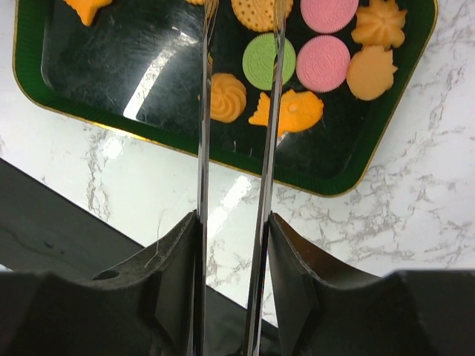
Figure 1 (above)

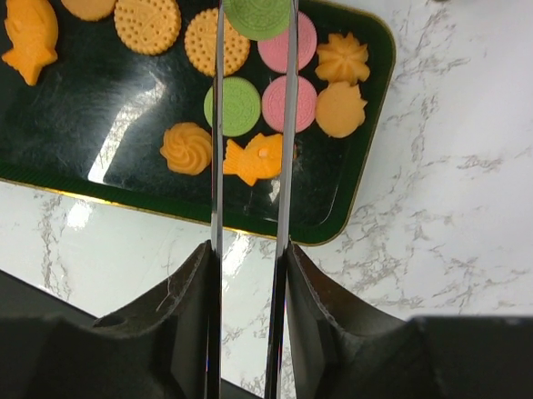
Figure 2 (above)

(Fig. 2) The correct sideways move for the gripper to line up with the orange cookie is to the left.
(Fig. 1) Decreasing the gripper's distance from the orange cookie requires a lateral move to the right.
